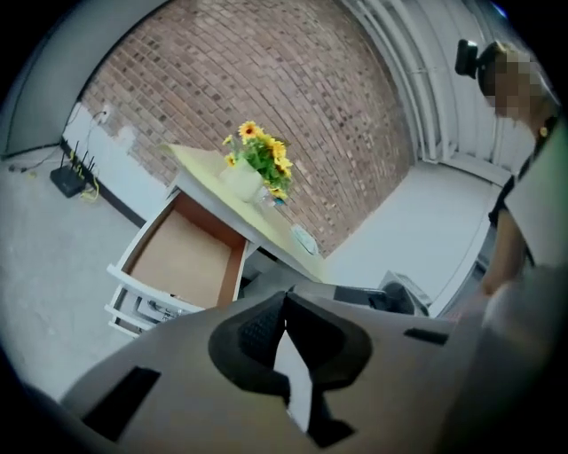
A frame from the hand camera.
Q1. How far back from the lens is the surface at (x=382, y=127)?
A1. 93.0 cm.

